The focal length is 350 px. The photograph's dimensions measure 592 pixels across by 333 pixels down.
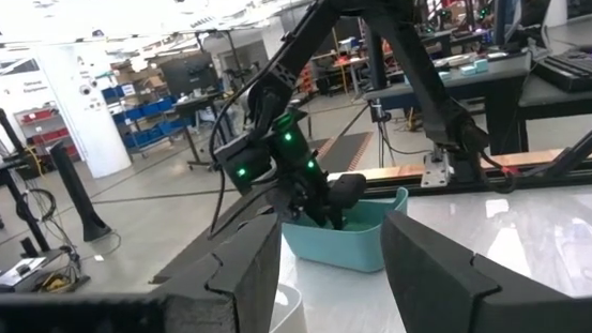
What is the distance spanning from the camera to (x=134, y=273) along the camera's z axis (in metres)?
2.592

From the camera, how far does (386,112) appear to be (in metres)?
1.170

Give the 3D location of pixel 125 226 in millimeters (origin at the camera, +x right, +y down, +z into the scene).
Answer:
(-1728, 609, 3533)

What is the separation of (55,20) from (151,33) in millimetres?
1216

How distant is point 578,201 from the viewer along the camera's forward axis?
51.9cm

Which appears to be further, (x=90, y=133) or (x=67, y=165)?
(x=90, y=133)

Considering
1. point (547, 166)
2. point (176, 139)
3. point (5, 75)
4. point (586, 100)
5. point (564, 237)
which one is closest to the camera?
point (564, 237)

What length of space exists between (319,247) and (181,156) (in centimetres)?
542.3

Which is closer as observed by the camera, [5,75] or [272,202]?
[272,202]

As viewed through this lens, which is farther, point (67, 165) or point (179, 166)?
point (179, 166)

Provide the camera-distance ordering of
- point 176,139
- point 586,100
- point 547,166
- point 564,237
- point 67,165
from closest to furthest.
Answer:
1. point 564,237
2. point 547,166
3. point 586,100
4. point 67,165
5. point 176,139

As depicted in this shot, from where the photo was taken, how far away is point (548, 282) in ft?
1.309

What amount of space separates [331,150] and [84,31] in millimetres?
3917

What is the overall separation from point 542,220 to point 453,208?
0.435ft

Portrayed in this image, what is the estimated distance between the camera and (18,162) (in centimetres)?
274.9

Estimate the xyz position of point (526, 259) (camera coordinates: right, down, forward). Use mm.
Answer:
(297, 120, 441)

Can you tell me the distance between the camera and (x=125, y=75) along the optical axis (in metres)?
5.530

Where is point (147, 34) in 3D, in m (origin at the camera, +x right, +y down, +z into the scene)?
(-2.270, -2.009, 5.269)

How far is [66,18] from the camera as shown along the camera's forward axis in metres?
4.695

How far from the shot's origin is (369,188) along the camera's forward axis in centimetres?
75.6

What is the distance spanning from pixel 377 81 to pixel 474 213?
66.8 centimetres

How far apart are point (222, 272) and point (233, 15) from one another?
597.7cm

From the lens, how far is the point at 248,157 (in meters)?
0.495
